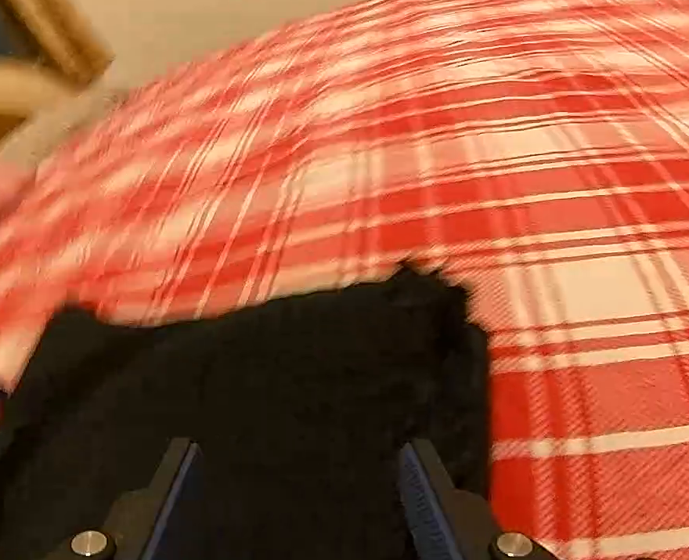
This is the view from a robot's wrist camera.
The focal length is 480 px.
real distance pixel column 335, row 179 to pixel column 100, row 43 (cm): 182
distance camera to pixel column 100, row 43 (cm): 162
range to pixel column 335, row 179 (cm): 39
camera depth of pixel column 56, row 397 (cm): 25
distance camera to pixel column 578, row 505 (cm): 15
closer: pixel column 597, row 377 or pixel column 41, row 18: pixel column 597, row 377
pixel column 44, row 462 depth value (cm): 21
